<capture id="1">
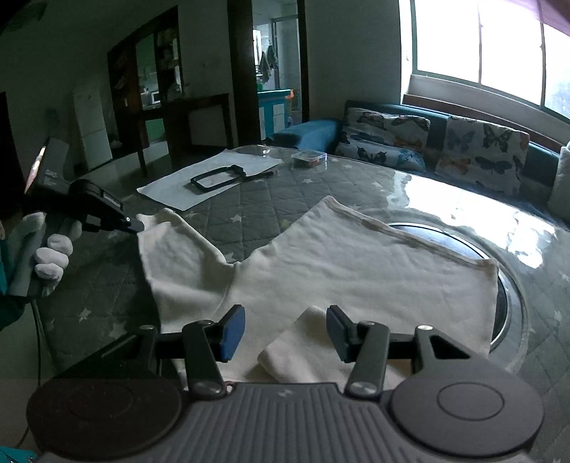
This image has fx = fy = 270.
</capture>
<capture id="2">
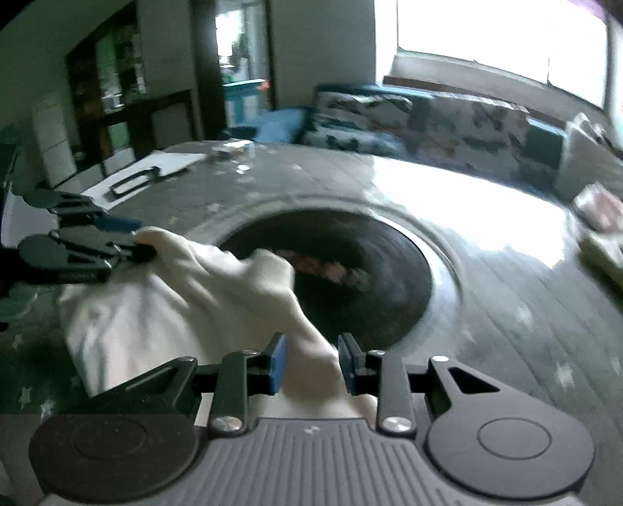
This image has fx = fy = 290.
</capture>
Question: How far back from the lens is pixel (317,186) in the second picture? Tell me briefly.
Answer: It's roughly 0.40 m from the lens.

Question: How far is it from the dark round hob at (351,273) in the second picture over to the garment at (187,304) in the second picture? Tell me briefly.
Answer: approx 0.14 m

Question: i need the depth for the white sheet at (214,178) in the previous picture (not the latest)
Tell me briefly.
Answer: It's 0.54 m away.

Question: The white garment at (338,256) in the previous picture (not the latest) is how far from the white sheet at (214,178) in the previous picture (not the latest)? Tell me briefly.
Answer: Estimated: 0.35 m.

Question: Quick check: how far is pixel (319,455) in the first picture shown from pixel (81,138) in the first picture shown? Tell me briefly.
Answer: Roughly 4.55 m.

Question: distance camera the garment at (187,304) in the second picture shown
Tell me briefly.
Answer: I'd estimate 0.20 m.

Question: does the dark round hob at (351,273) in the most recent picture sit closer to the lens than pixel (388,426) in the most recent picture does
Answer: no

